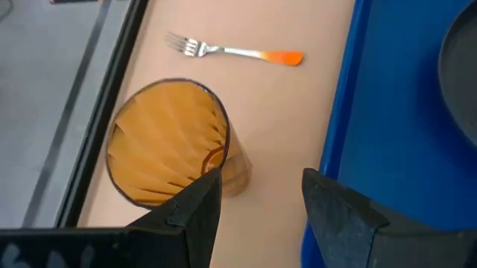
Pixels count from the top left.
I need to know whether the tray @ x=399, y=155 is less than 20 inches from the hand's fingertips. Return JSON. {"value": true}
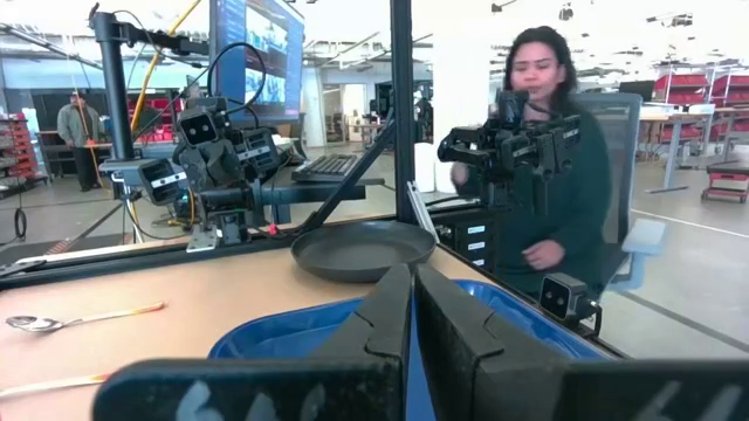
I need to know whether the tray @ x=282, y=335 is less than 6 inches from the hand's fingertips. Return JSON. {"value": false}
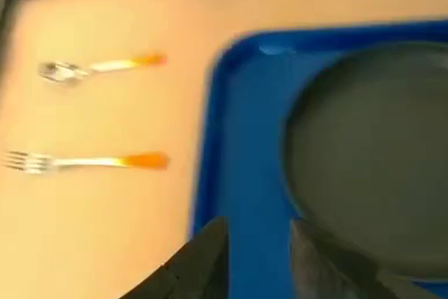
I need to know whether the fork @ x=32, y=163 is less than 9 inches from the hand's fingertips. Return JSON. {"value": false}
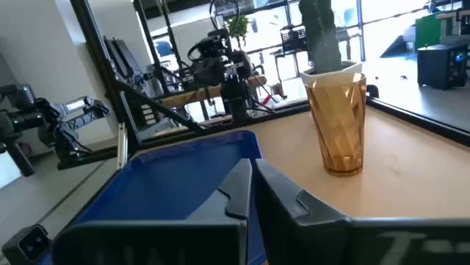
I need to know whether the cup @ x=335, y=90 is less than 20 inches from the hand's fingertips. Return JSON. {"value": true}
